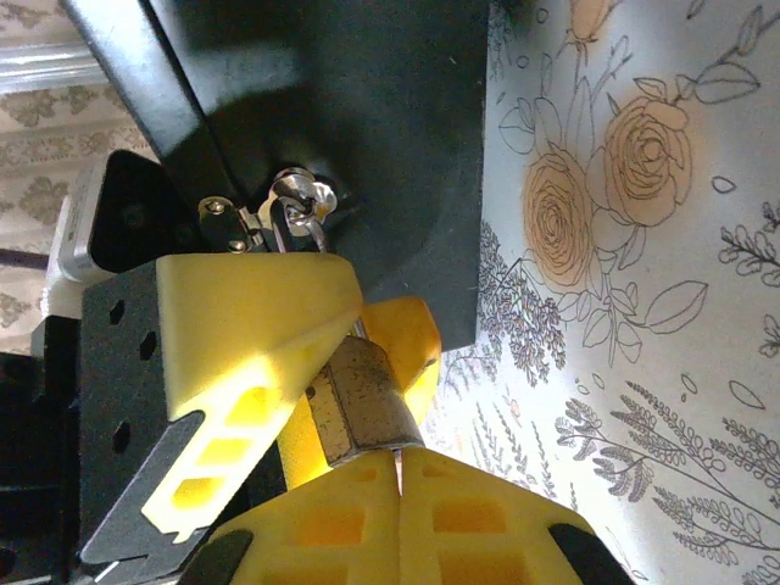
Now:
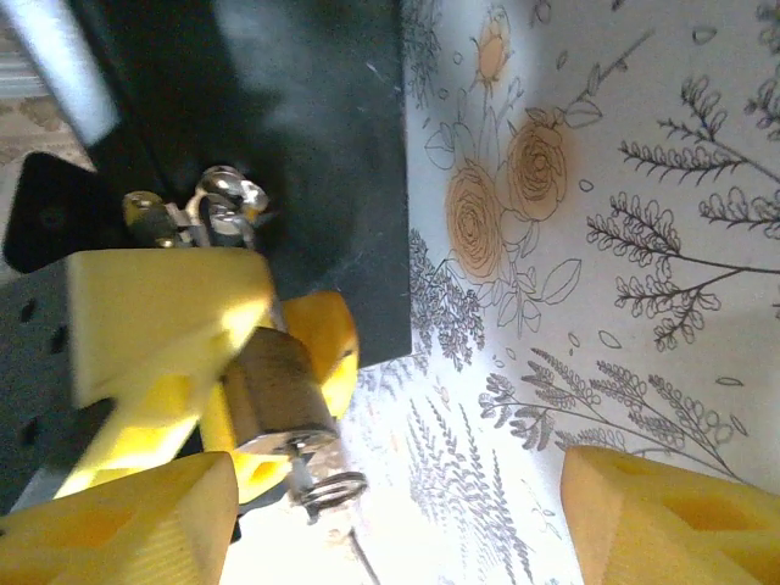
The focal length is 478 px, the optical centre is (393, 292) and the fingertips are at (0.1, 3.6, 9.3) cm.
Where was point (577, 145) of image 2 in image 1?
[712, 128]
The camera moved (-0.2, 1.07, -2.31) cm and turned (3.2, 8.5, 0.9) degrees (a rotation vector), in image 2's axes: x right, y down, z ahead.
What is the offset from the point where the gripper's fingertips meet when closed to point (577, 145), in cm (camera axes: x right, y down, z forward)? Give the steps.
Same point in image 1: (712, 128)
Lens distortion: small
Without the rotation = (712, 128) rotated by (-3.2, -8.5, -0.9) degrees = (612, 165)
Parallax in x = 612 − 577 = 35 px
Pixels from centre = 612 − 393 = 219 px
Depth = (focal length × move right − pixels from centre × move ahead) ÷ parallax = (478 × (-0.2) − 219 × (-2.31)) ÷ 35 = (-95.6 − (-505.89)) ÷ 35 = 410.29 ÷ 35 = 11.7 cm
Right of the camera = (x − centre x) × depth ÷ focal length = (577 − 393) × 11.7 ÷ 478 = 4.5 cm
Down from the camera = (y − centre y) × depth ÷ focal length = (145 − 292) × 11.7 ÷ 478 = -3.6 cm
From the fingertips = (right, down, depth) − fingertips = (4.5, -3.6, 11.7) − (0.1, 3.6, 9.3) = (4.4, -7.2, 2.4) cm
Between the fingers? no
